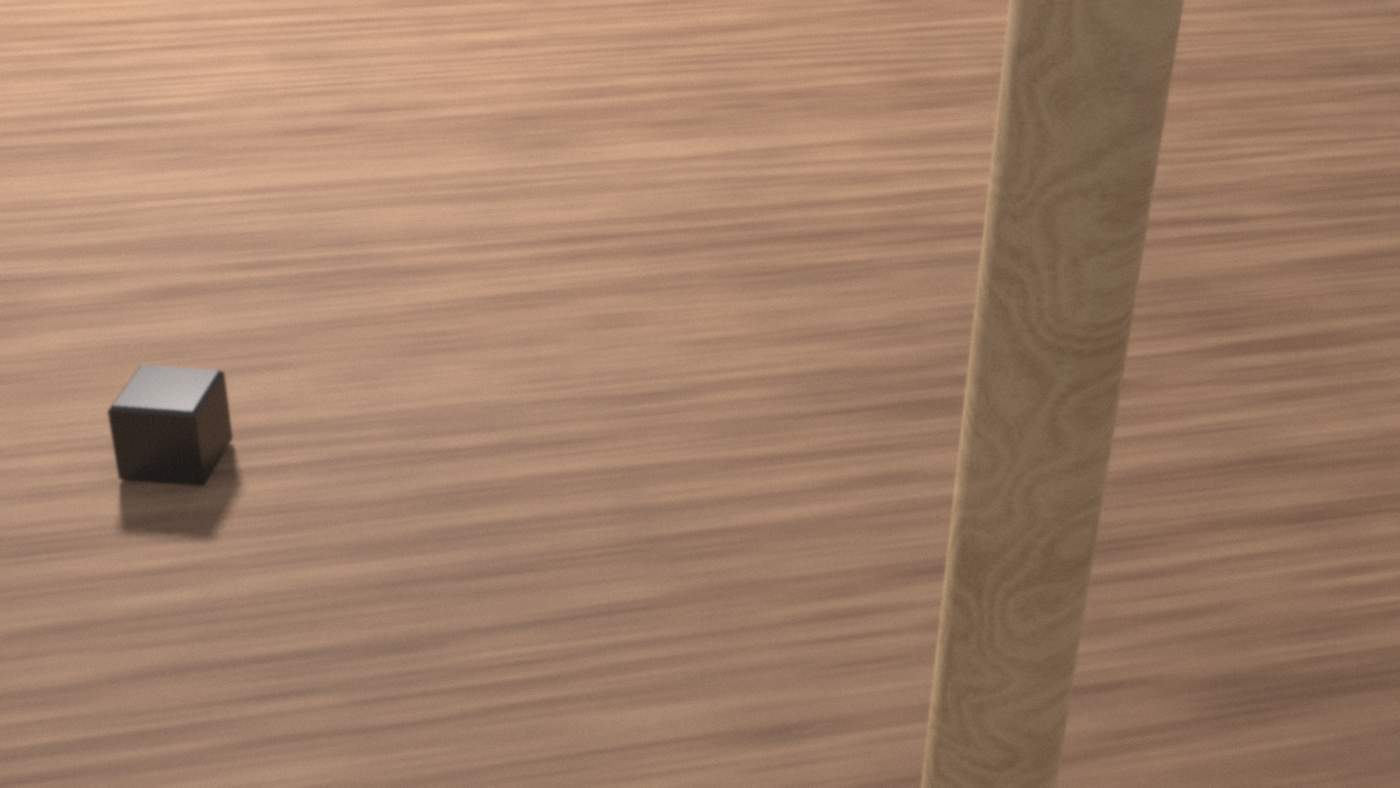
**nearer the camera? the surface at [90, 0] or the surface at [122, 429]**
The surface at [122, 429]

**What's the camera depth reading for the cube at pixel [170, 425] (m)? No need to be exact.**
About 0.56 m

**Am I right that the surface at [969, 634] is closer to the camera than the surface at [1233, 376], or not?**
Yes

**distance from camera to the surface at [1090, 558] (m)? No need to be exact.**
About 0.30 m

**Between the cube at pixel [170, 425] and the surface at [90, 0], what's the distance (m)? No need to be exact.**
About 0.47 m

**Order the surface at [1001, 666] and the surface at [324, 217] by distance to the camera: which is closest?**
The surface at [1001, 666]

